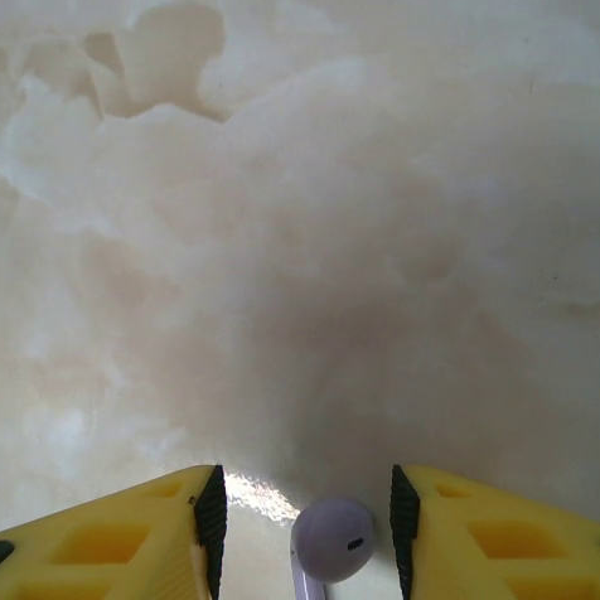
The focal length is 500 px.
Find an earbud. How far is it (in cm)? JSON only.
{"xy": [333, 531], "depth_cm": 9.8}
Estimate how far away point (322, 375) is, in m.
0.10
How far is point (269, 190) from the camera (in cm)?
10.7
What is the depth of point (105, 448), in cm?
12.6
